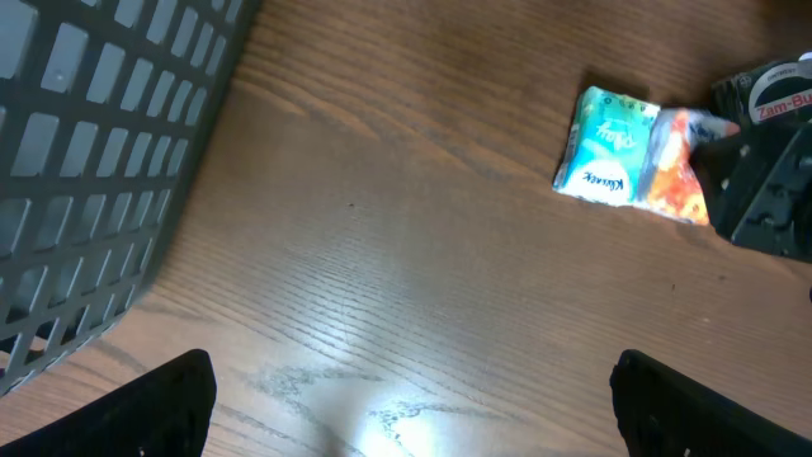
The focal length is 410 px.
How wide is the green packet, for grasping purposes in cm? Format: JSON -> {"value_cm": 5.2}
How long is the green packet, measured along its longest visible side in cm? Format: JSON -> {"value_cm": 7.5}
